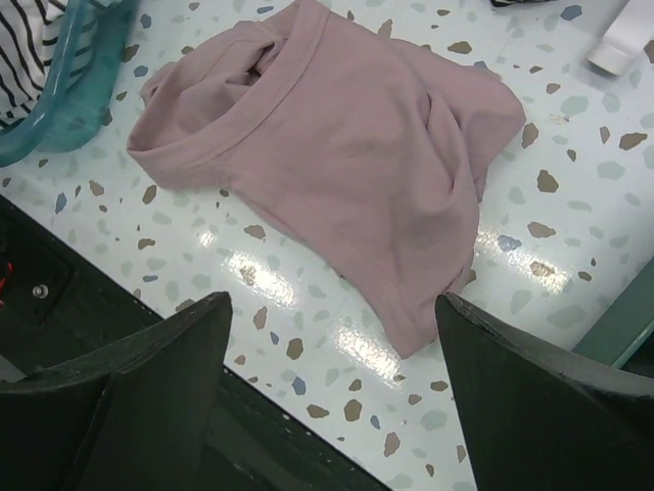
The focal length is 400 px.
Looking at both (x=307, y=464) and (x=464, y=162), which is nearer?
(x=464, y=162)

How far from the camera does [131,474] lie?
78 millimetres

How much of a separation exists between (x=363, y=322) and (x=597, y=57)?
0.267 meters

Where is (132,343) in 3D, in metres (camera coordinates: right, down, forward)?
(-0.047, 0.021, 0.093)

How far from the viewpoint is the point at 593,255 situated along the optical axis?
30.4 centimetres

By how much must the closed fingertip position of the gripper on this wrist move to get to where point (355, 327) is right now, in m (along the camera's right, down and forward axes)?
(0.018, 0.046, 0.188)

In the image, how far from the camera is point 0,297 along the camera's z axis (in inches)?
15.82

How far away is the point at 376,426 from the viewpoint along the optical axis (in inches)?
12.95

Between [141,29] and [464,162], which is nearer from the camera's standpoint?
[464,162]

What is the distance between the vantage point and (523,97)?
0.321 m

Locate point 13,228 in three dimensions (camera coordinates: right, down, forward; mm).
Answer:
(-325, -23, 401)

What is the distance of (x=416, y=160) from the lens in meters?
0.280

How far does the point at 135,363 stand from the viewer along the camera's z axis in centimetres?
8.0

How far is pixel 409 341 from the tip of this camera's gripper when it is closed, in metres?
0.167

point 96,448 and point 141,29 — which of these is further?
point 141,29

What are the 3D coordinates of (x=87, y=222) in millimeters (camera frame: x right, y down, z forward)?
(-245, -29, 394)

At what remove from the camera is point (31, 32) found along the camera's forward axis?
1.204ft

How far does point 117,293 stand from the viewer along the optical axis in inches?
15.04

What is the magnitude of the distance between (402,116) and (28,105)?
36.0cm

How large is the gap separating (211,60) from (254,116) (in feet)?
0.202

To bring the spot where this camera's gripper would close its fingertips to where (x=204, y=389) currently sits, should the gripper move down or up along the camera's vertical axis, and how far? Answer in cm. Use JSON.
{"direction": "down", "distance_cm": 2.3}

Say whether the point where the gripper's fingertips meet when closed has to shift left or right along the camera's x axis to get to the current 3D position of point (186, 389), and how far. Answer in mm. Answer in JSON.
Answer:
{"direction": "left", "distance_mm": 37}

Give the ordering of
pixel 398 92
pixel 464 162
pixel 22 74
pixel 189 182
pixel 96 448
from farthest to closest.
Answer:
pixel 22 74 → pixel 189 182 → pixel 398 92 → pixel 464 162 → pixel 96 448

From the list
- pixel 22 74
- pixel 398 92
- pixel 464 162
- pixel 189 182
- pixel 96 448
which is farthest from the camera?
pixel 22 74

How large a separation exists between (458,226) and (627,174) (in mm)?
149

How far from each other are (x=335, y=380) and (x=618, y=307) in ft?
0.718

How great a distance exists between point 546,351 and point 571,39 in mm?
329
